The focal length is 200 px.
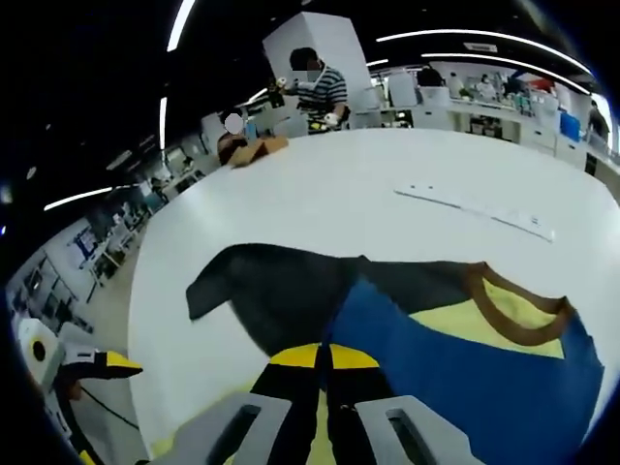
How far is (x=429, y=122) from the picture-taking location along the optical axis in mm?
1593

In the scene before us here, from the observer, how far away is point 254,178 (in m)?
0.693

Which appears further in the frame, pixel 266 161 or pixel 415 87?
pixel 415 87

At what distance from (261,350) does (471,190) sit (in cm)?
39.7

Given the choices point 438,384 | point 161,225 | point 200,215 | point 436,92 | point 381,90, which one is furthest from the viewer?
point 381,90

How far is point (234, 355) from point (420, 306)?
19.2 centimetres

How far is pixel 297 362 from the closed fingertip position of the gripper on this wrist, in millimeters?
47

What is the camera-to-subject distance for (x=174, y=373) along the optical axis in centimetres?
17.7

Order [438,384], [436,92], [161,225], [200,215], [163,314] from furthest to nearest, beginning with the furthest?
[436,92] > [161,225] > [200,215] > [163,314] > [438,384]

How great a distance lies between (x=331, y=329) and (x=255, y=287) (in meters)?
0.118

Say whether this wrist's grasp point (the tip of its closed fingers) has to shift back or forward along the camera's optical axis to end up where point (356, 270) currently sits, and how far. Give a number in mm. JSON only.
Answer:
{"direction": "forward", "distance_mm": 98}

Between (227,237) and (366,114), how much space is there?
2.601m

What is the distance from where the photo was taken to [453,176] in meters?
0.329

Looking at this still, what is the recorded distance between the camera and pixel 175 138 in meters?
3.486

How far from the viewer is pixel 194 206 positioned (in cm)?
73.3

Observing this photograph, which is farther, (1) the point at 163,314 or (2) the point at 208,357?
(1) the point at 163,314

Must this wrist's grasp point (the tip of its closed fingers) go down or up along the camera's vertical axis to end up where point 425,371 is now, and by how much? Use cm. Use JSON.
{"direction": "down", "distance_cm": 3.6}

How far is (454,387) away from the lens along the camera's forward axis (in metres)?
0.099

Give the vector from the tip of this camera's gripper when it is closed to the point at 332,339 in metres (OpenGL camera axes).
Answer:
(-0.001, -0.022, -0.037)

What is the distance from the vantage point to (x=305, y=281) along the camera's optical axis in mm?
228

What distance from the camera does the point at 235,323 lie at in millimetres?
216

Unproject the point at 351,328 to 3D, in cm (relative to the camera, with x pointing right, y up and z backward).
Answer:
(2.6, -6.8, -16.6)

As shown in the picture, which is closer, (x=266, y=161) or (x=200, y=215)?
(x=200, y=215)

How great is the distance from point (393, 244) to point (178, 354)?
319 millimetres

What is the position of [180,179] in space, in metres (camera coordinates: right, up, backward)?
(-3.382, 1.686, -3.922)

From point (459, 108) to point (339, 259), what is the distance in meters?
2.342

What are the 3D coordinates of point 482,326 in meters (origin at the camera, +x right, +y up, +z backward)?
(0.140, -0.067, -0.127)
